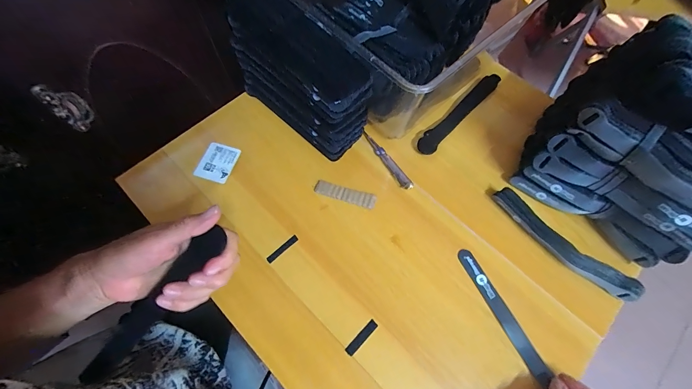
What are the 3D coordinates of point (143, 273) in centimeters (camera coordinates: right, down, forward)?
(-17.9, 7.0, 26.8)

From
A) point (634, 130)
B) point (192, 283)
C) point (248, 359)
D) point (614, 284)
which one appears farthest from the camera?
point (248, 359)

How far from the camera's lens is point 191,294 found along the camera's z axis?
26.3cm

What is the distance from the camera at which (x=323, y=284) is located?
38.4 cm

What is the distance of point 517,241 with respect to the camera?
0.417 metres

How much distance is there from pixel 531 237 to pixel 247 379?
0.507 meters

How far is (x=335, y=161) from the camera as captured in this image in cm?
45.3

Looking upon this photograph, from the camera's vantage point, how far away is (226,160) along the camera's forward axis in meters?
0.452

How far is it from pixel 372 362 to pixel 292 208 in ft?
0.705

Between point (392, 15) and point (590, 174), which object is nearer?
point (590, 174)

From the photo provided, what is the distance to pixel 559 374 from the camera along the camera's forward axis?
341 mm

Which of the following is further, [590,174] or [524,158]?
[524,158]

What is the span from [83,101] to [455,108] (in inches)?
22.45

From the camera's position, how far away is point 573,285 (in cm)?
38.9

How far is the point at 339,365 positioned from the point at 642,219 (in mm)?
403

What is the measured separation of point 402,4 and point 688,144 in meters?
0.400

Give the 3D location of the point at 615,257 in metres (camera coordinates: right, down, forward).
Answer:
(0.371, 0.086, 0.417)

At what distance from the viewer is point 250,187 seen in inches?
16.88

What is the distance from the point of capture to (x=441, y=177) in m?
0.449

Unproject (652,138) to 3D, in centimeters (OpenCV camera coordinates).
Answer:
(32.1, -5.9, 31.6)

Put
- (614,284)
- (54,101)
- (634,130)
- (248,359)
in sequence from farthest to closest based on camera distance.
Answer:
(248,359) > (54,101) > (614,284) > (634,130)

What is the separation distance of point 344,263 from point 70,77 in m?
0.455

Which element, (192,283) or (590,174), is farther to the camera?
(590,174)
